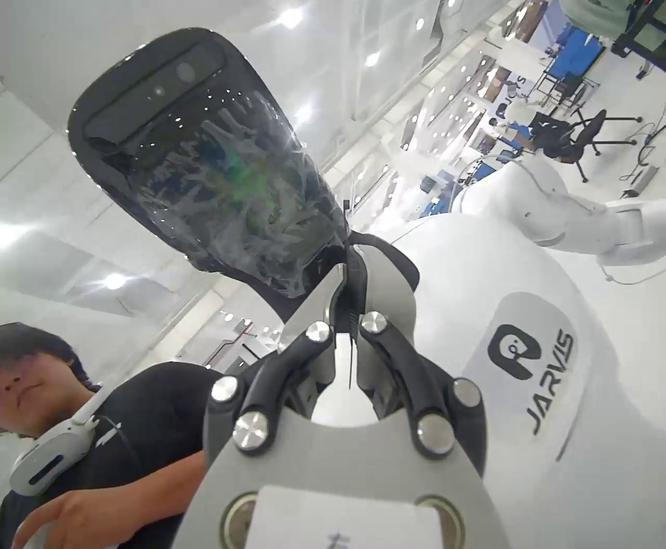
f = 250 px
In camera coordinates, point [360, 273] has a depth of 11cm.
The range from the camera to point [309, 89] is 342cm.
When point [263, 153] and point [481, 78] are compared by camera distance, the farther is point [481, 78].
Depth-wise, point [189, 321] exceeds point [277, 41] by 185cm.
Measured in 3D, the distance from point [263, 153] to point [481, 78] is 683cm.
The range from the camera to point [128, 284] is 361cm.
